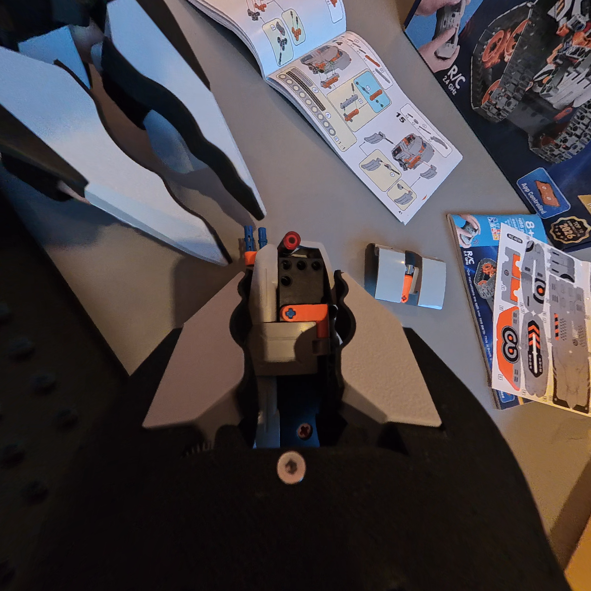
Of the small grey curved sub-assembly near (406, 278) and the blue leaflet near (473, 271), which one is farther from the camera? Farther: the blue leaflet
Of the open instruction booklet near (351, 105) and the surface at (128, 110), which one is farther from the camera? Farther: the open instruction booklet near (351, 105)
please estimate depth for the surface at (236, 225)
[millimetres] 193 mm, roughly.
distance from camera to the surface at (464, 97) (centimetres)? Somewhere near 27.8 cm.
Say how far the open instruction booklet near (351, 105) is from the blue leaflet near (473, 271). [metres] 0.199 m or so.
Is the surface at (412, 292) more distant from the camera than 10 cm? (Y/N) Y
